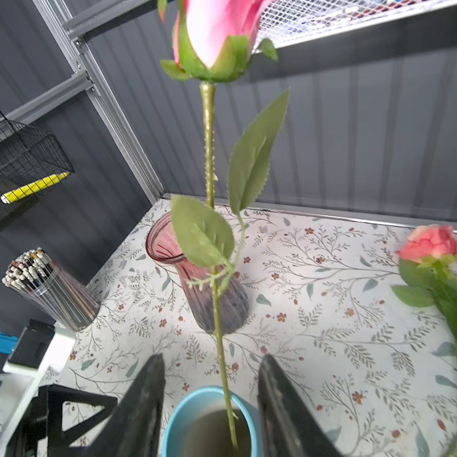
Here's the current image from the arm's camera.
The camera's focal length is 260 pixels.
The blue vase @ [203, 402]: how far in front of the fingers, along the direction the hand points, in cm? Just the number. 6.6
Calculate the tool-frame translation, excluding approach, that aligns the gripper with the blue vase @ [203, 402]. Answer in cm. left by 1.0, down by 13.0
